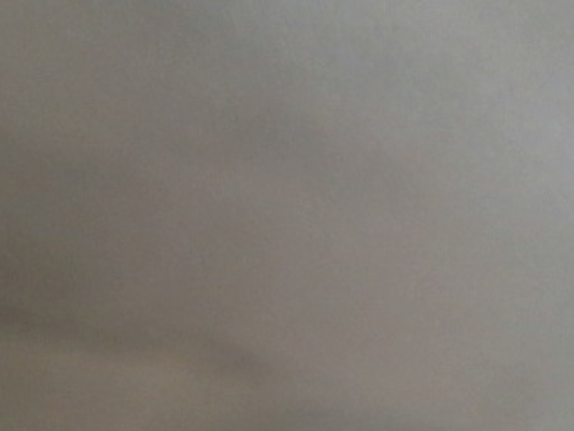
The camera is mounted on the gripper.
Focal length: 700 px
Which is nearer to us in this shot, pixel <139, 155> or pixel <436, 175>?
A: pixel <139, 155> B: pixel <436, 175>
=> A
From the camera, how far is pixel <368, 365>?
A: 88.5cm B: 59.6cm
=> B
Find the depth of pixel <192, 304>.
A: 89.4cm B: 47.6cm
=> B
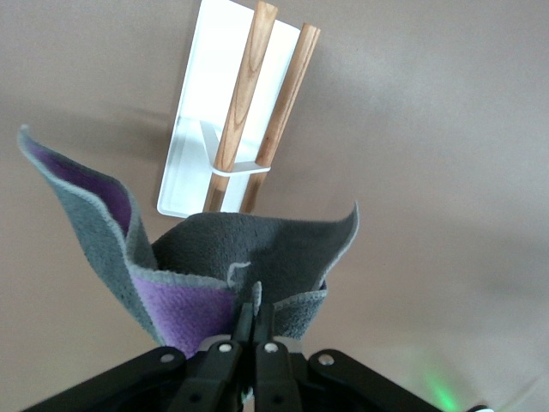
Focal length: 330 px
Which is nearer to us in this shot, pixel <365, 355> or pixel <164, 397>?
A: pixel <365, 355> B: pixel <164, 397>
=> B
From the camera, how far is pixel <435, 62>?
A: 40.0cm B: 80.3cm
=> A
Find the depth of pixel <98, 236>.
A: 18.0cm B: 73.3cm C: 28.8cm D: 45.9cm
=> A
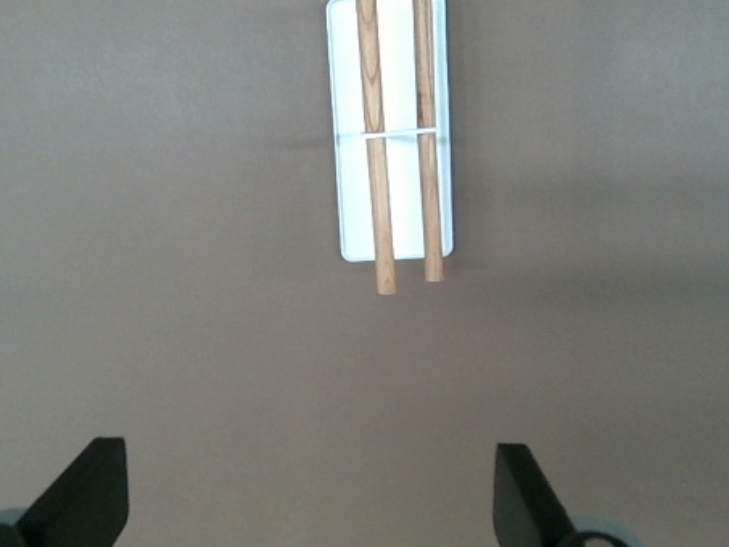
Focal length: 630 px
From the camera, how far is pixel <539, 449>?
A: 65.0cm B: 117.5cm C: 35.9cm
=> A
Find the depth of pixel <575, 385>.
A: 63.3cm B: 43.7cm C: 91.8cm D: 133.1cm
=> A
